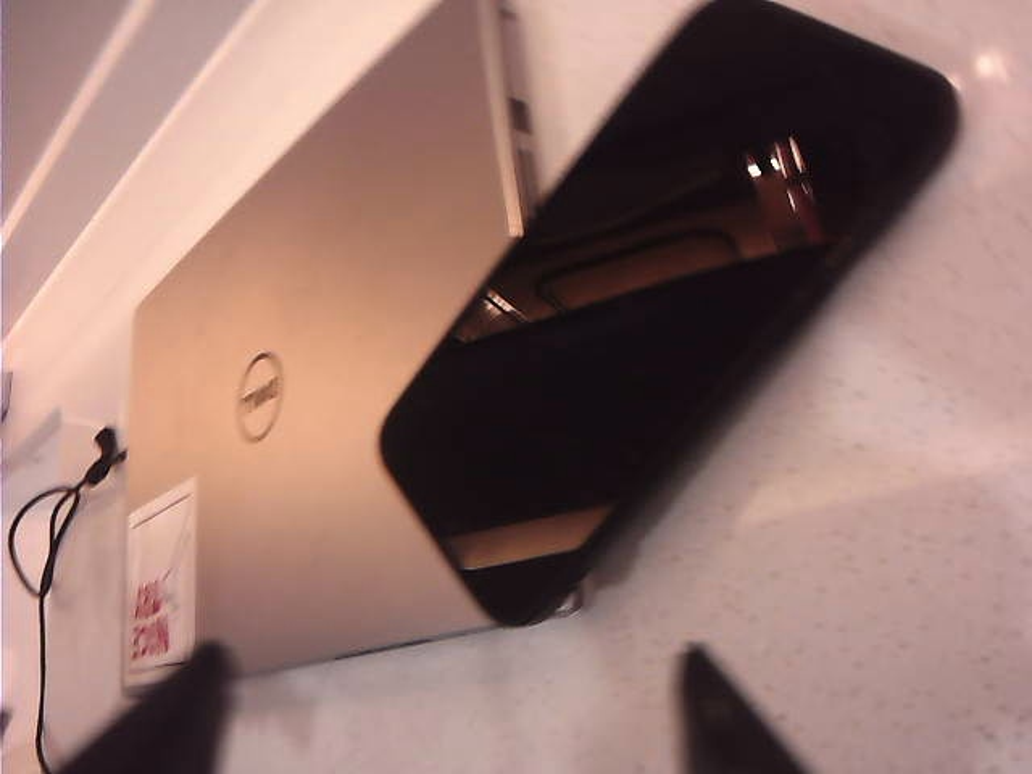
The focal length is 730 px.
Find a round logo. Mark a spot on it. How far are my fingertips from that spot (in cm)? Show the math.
Where the fingertips would meet: pixel (456, 670), depth ≈ 9.6 cm
Round logo: pixel (260, 399), depth ≈ 32.1 cm
Ahead = object depth − fingertip depth = 32.1 − 9.6 = 22.5 cm
Right of the fingertips ≈ -10.7 cm
Down from the fingertips ≈ -3.1 cm
Total distance = √(ahead² + right² + down²) = √(22.5² + (-10.7)² + (-3.1)²) = 25.1 cm
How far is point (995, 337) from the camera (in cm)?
14.9
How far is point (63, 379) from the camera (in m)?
0.615
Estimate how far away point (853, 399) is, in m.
0.167
